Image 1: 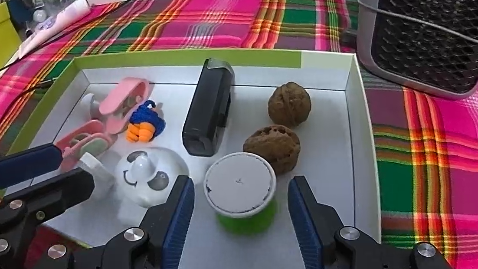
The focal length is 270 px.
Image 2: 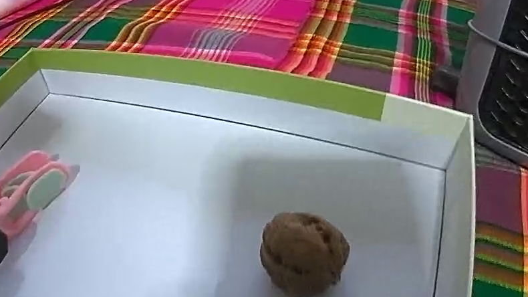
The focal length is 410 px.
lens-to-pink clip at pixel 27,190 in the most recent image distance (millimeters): 159
